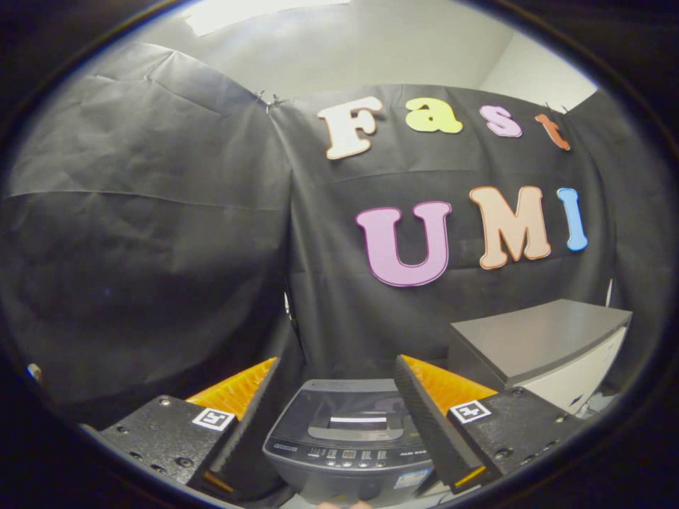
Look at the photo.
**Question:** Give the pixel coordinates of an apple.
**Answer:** Apple not visible

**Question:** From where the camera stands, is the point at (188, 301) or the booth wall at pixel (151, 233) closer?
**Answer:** The booth wall at pixel (151, 233)

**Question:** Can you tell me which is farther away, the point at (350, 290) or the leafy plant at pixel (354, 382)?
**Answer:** Leafy plant not found

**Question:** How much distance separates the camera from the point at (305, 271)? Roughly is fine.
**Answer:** Approximately 573 millimetres

